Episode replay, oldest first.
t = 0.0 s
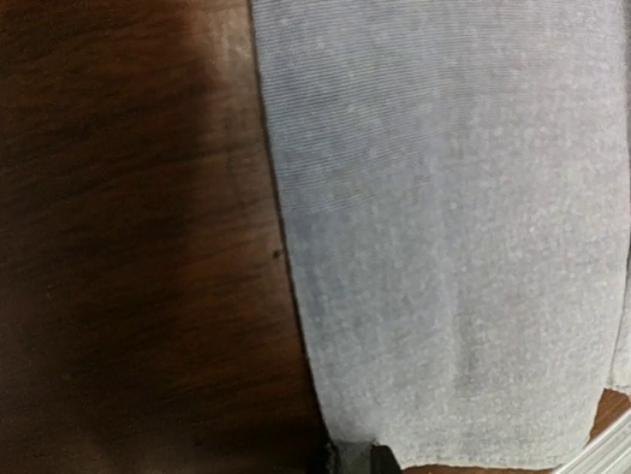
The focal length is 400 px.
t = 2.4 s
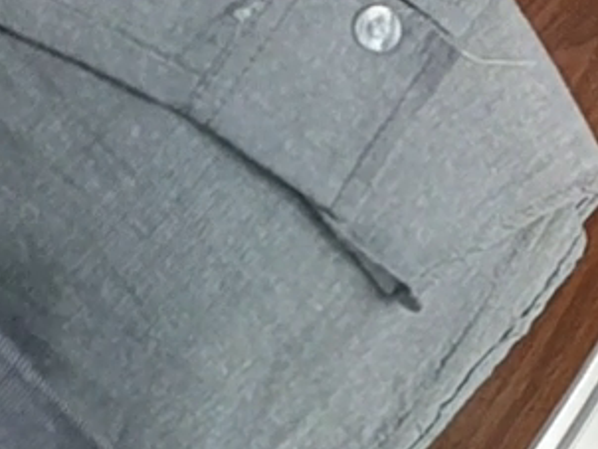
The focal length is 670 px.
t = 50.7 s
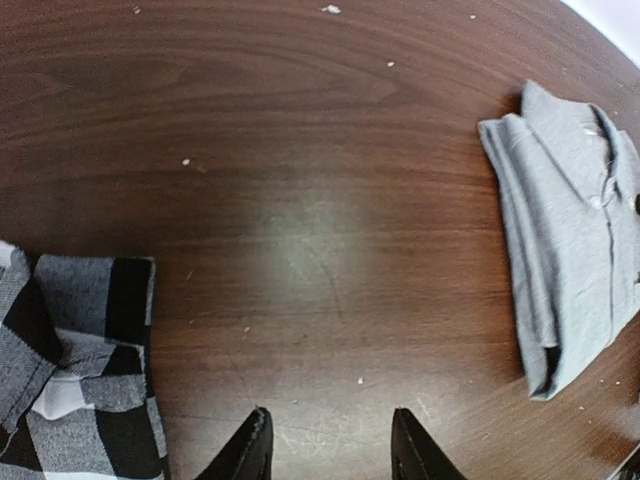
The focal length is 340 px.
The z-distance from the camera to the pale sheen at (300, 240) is one hundred seventy-five millimetres.
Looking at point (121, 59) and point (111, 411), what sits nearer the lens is point (111, 411).
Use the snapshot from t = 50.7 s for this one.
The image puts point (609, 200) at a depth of two hundred forty-four millimetres.
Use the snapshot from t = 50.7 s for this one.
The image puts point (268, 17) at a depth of one hundred seventy-two millimetres.
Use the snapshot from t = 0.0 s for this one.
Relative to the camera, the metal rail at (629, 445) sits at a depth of two hundred fourteen millimetres.
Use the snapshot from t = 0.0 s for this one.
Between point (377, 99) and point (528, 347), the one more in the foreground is point (377, 99).
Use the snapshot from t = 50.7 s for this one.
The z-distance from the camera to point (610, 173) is two hundred forty-eight millimetres.
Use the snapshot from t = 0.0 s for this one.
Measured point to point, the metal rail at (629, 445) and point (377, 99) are three hundred twenty-seven millimetres apart.
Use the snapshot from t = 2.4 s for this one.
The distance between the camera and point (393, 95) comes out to one hundred seventy-one millimetres.
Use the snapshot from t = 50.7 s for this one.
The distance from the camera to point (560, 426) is two hundred fifty millimetres.
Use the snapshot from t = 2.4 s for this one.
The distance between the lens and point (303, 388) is one hundred seventy millimetres.
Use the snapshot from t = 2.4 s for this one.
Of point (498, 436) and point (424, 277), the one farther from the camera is point (498, 436).
